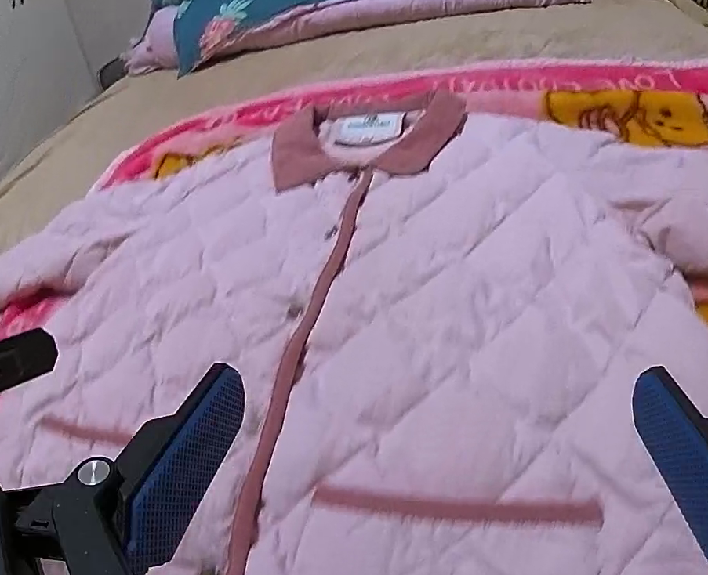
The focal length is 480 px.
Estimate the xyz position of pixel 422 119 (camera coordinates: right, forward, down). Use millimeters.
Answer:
(75, 525, -192)

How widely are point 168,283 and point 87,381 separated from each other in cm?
12.1

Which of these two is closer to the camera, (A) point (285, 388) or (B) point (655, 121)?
(A) point (285, 388)

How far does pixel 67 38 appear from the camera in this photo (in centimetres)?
225.2

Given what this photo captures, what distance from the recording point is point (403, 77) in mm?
738

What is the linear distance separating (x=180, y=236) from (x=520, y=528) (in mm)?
419

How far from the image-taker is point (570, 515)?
193 mm

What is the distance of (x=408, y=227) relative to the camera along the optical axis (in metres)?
0.41

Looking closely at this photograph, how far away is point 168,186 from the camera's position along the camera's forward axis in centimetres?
57.6

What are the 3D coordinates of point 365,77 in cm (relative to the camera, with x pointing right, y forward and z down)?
(1.2, 78.2, -36.1)

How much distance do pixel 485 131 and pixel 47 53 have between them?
2.79 metres

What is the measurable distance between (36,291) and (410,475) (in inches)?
20.27

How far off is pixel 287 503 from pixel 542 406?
0.15 metres

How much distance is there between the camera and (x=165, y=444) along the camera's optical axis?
88 millimetres

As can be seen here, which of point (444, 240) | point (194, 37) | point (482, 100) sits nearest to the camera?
point (444, 240)

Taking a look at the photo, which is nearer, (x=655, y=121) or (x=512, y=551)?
(x=512, y=551)

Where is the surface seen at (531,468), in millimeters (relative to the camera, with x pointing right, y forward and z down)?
(85, 217, 93)

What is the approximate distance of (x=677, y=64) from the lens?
0.59 m

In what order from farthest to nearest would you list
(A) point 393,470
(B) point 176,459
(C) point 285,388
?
(C) point 285,388, (A) point 393,470, (B) point 176,459

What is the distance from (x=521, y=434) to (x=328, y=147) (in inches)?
17.23

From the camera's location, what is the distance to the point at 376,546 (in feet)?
0.68

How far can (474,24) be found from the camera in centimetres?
98.3
